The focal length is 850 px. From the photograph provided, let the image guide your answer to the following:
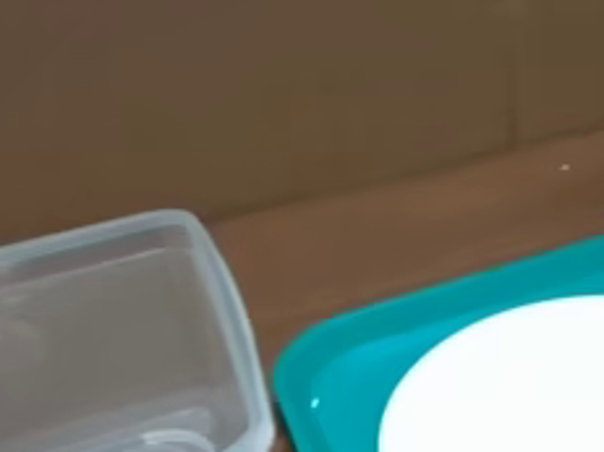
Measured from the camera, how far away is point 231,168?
62.0 cm

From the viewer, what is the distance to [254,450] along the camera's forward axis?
22.3 centimetres

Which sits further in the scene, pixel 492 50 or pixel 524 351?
pixel 492 50

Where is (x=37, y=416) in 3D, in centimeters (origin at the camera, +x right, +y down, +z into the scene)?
(-11.4, 8.5, 39.5)

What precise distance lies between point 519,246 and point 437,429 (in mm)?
194

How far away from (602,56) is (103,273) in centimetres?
44.0

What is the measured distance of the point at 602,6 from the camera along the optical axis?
0.63 meters

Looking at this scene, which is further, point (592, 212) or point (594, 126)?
point (594, 126)

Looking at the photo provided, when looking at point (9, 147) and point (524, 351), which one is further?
point (9, 147)

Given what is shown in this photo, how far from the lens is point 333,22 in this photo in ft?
1.95

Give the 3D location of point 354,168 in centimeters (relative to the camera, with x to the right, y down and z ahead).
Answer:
(4.1, -4.2, 63.7)

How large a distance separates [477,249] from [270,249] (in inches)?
5.44

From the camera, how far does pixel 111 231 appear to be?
1.216ft

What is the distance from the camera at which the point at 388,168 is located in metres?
0.64

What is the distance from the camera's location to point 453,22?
60.9 cm

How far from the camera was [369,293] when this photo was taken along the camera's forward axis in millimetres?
495

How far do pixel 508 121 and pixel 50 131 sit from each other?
323 millimetres

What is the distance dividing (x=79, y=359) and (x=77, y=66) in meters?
0.25

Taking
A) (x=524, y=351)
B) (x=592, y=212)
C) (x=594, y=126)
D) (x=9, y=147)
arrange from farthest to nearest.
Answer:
1. (x=594, y=126)
2. (x=9, y=147)
3. (x=592, y=212)
4. (x=524, y=351)

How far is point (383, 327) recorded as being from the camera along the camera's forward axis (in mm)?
440

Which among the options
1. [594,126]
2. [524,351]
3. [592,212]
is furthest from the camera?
[594,126]

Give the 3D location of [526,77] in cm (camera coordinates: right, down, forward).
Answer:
(17.1, -11.4, 63.6)

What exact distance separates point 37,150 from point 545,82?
1.187 feet
